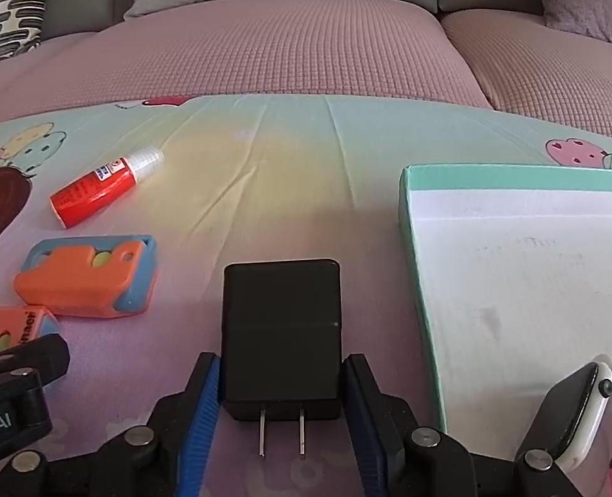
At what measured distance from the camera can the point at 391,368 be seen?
134 millimetres

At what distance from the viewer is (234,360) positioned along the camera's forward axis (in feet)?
0.38

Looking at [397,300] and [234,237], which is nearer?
[397,300]

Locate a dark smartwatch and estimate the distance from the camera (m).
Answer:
(580, 416), 0.081 m

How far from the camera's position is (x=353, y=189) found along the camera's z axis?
0.661 feet

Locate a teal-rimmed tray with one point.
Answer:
(419, 271)

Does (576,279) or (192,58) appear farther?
(192,58)

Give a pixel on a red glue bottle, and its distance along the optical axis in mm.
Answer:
[98,189], 199 mm

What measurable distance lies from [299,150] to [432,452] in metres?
0.19

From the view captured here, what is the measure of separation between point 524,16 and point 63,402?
0.85 metres

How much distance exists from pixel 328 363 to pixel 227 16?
0.56 meters

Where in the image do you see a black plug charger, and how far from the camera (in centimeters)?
[280,334], 12.0 centimeters

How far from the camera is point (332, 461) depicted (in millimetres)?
113

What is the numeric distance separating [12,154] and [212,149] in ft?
0.68

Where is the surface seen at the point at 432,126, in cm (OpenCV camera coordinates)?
(8.7, -8.3, 24.5)

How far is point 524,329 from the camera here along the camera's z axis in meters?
0.14

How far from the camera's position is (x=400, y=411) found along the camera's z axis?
0.287 feet

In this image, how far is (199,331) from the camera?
15.0 centimetres

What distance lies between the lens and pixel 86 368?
138 millimetres

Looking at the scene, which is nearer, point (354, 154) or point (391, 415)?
point (391, 415)

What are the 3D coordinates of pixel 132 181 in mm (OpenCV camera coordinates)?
(-104, -41, 214)
